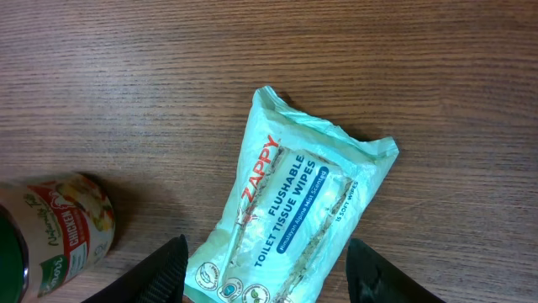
Input: In this photo, which way must the packet at column 313, row 172 travel vertically to reach the ribbed green lid at column 13, row 256: up or down?
Output: down
Input: Which side of the image would the packet at column 313, row 172 move toward on its way to the ribbed green lid at column 13, row 256, the left or the right?
Output: left
